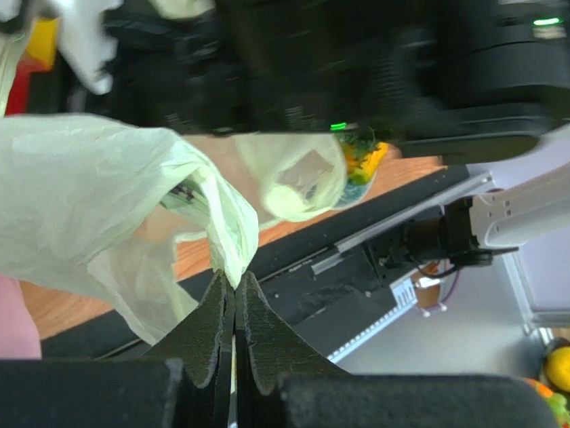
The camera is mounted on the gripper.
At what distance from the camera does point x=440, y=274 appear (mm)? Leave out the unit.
702
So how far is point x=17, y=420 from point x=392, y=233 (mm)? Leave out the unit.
654
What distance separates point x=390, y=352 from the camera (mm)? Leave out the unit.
608
